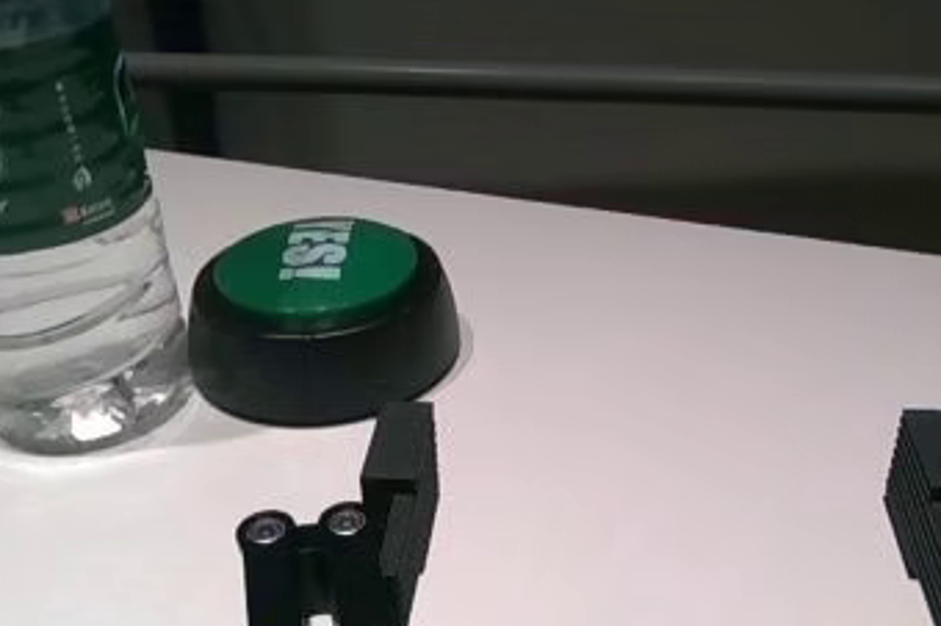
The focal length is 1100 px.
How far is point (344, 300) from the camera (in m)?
0.330
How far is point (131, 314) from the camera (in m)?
0.287
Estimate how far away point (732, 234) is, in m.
0.445
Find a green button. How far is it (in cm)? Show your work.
Pixel: (319, 275)
Edge pixels: (214, 275), (410, 275)
Apparent span = 410 - 214 = 196 px
Actual span ≈ 6.2 cm
Depth = focal length * actual span / apparent span = 1100 * 6.2 / 196 = 34.8 cm
